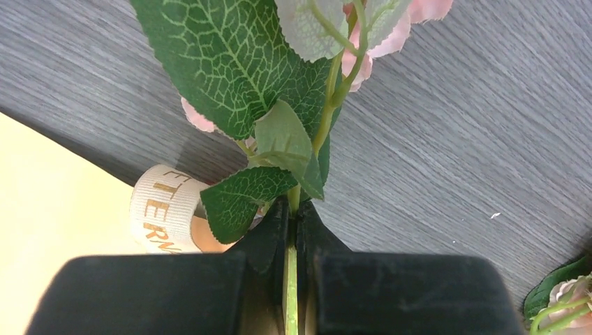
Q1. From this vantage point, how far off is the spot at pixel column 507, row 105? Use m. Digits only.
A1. 0.146

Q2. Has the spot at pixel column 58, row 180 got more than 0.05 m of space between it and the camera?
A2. yes

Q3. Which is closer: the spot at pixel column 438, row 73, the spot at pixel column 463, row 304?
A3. spot at pixel column 463, row 304

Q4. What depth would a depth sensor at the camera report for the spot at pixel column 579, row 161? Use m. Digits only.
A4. 0.167

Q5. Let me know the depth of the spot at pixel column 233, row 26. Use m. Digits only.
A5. 0.073

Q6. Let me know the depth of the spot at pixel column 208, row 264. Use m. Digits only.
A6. 0.034

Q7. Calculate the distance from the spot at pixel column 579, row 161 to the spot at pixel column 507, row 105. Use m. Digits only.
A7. 0.065

